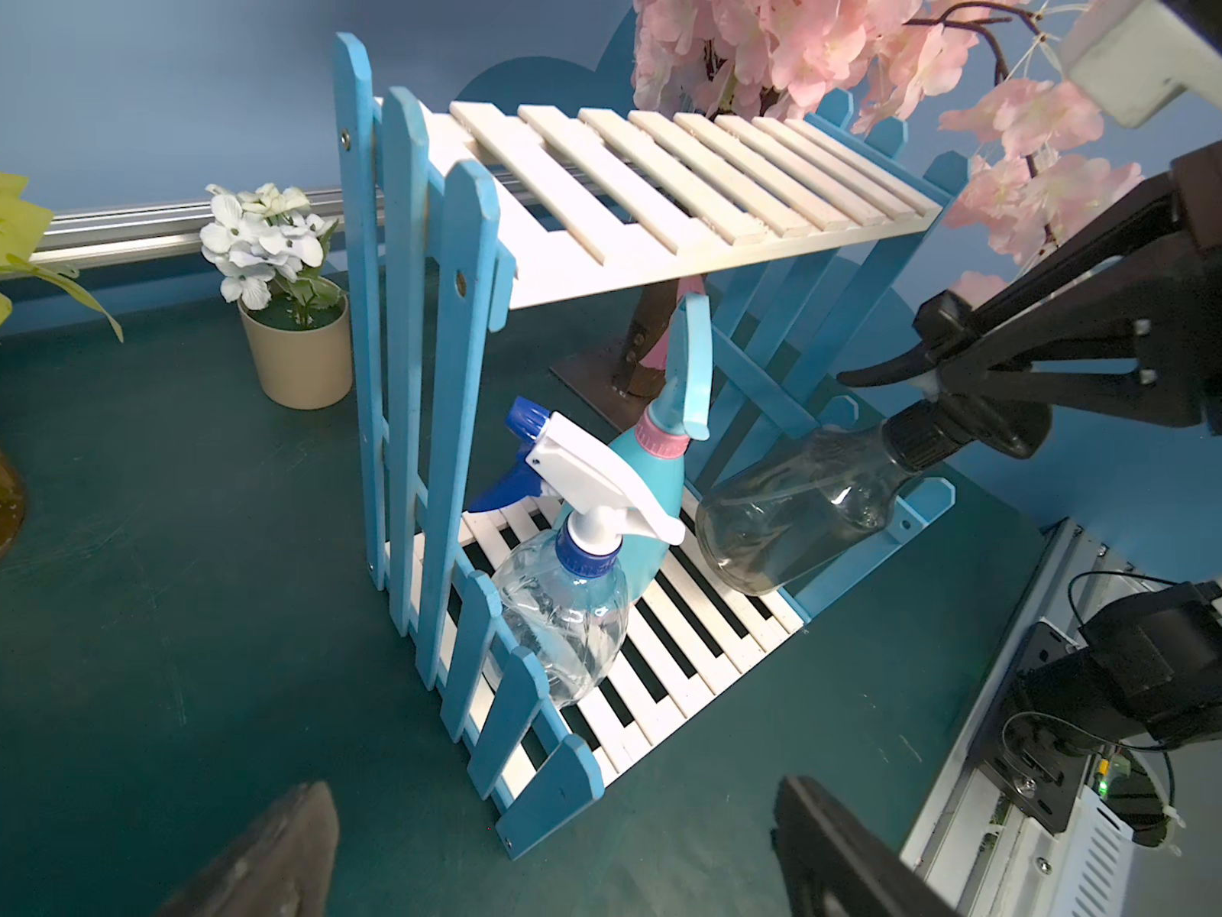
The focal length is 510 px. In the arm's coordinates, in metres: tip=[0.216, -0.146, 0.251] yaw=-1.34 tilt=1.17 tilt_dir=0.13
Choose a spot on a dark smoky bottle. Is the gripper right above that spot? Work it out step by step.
Dark smoky bottle: at (796, 509)
Where the gripper would land: (457, 870)
Gap right in the picture ≈ 0.180 m
Gap up in the picture ≈ 0.165 m
Picture right, in the arm's axes = (cos(yaw), sin(yaw)) = (cos(-1.34), sin(-1.34)) = (0.229, -0.973)
Picture up, in the arm's axes = (-sin(yaw), cos(yaw)) = (0.973, 0.229)
Move = gap right × picture right + gap up × picture up = 0.180 × (0.229, -0.973) + 0.165 × (0.973, 0.229) = (0.202, -0.137) m
Target = tip + move = (0.216, -0.146) + (0.202, -0.137) = (0.418, -0.283) m
Distance to move = √(0.202² + (-0.137)²) = 0.244 m
Lined up (within 0.02 m)? 0.244 ≥ 0.02, so no
